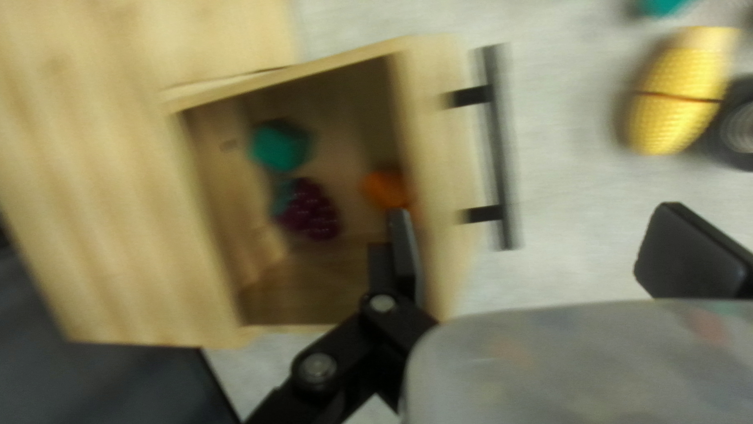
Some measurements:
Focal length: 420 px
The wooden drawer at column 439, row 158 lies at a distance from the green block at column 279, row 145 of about 17.0 centimeters.
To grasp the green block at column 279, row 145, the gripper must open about 4.9 centimeters.
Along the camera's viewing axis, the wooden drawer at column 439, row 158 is 21.9 centimeters out.
